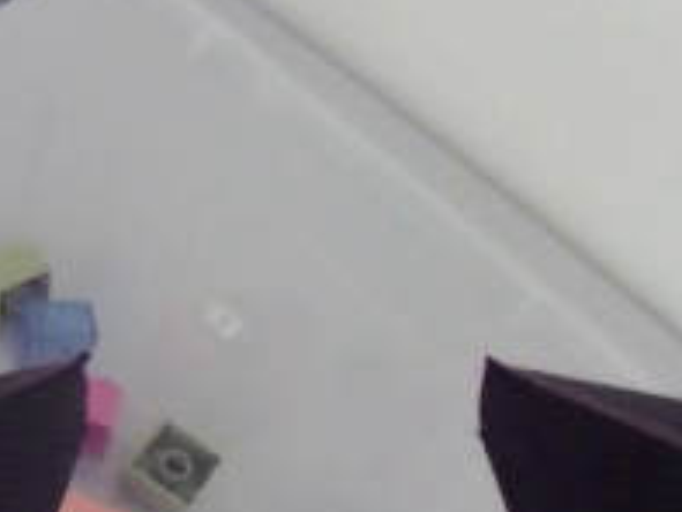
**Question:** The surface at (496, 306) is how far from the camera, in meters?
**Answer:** Estimated at 0.244 meters.

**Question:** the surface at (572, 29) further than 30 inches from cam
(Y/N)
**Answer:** N

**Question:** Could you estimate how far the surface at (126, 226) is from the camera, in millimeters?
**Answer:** About 320 millimeters from the camera.

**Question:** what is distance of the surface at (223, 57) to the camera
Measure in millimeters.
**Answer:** Depth: 262 millimeters.

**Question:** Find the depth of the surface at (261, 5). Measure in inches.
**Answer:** 25.1 inches.

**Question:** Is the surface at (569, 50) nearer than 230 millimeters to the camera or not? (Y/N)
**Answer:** N

